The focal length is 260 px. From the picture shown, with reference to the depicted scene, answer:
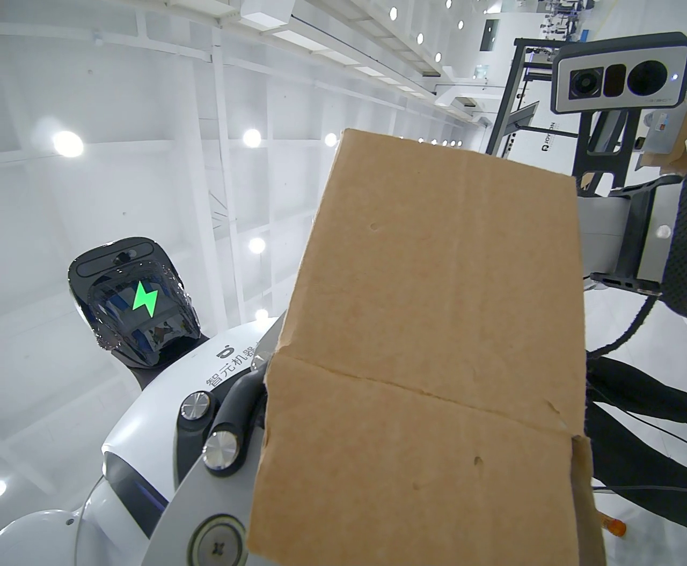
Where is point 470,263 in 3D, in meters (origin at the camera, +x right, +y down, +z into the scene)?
(0.035, -0.002, 0.063)

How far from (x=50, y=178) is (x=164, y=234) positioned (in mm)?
857

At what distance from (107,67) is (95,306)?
2.423m

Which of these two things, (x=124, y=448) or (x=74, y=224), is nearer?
(x=124, y=448)

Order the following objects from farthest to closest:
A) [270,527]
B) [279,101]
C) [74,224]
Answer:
1. [279,101]
2. [74,224]
3. [270,527]

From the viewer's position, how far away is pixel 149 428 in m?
0.237

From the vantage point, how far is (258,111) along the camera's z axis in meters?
2.772

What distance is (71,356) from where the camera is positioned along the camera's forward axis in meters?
2.246

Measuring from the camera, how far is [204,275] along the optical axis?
275.9cm

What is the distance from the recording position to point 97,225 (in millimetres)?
2019

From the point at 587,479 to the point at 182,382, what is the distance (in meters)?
0.312

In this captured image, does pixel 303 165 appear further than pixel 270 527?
Yes

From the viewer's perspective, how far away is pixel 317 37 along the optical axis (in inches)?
101.32

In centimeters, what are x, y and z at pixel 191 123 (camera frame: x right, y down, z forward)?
(-117.1, -128.2, 221.6)

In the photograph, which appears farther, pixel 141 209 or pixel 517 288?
pixel 141 209

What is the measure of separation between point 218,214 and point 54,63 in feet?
5.074

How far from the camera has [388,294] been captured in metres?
0.062

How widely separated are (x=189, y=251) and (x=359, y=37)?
3625 millimetres

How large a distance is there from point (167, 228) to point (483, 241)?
2.819 m

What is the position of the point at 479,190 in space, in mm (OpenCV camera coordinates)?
(41, -22, 68)

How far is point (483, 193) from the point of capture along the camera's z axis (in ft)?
0.223

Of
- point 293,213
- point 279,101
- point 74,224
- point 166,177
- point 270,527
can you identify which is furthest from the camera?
point 293,213

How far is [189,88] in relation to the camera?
2139mm
